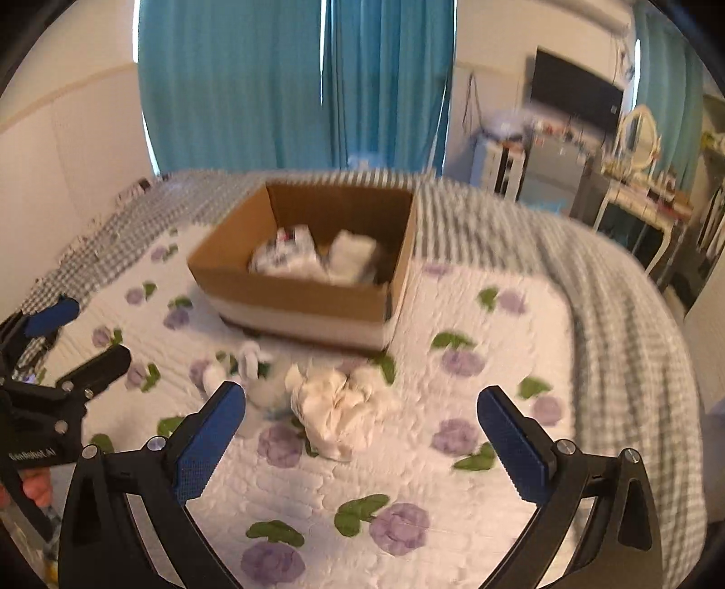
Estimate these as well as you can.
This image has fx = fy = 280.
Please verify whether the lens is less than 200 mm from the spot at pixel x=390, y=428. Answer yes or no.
No
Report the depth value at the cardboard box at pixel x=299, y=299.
Approx. 244 mm
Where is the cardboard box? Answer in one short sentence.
The cardboard box is on the bed, behind the crumpled cream item.
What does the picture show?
A gripper reaches over a bed with a floral cover, where an open cardboard box sits near some crumpled pale items in a bedroom.
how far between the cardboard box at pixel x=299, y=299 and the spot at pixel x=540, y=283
Approx. 347 mm
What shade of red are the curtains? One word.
Blue
